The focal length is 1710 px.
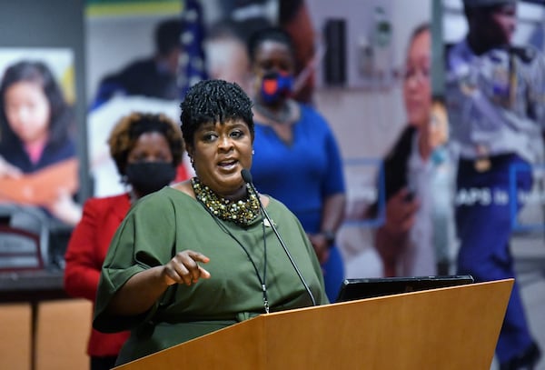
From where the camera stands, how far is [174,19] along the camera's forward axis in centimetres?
950

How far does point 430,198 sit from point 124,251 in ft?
19.0

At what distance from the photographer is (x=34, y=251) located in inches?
338

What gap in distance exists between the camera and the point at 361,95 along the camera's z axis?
963 centimetres

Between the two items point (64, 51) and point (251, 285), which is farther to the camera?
point (64, 51)

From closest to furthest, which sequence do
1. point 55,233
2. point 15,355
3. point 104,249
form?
point 104,249, point 15,355, point 55,233

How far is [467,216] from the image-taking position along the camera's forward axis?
984cm

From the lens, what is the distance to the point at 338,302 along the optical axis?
12.5 feet

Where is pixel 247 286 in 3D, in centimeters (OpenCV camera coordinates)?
(-6, 24, 411)

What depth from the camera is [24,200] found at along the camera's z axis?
30.4 feet

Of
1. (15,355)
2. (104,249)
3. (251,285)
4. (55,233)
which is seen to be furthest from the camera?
(55,233)

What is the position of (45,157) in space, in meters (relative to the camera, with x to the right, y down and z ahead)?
(-1.25, -0.15, 9.42)

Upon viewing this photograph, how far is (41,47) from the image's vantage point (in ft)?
31.0

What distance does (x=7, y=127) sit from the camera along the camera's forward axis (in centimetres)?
930

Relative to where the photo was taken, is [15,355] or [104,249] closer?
[104,249]

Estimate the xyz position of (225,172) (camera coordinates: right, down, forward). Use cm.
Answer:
(-12, -3, 422)

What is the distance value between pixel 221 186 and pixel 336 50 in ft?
17.6

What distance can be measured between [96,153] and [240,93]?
5.03 metres

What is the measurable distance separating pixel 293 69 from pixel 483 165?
161 cm

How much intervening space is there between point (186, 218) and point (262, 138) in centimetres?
375

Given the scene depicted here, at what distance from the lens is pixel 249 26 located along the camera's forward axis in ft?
30.0

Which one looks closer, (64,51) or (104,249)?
(104,249)

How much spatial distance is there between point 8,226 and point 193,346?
545 cm
